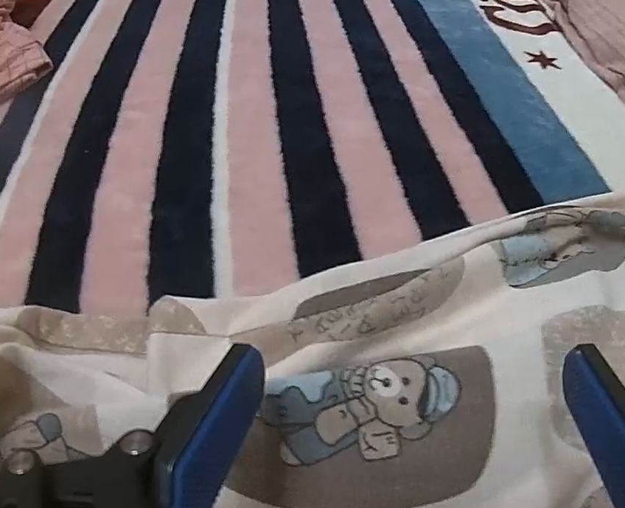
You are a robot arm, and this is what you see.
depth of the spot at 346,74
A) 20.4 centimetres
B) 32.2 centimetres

B) 32.2 centimetres

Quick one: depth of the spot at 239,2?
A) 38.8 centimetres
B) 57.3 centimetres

A) 38.8 centimetres

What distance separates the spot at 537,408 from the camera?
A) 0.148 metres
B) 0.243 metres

A) 0.148 metres

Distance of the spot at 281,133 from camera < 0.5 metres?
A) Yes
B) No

A) Yes

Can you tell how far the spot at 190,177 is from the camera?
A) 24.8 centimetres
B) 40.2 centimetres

A) 24.8 centimetres

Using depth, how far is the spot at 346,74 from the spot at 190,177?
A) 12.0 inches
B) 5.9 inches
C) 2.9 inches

B) 5.9 inches

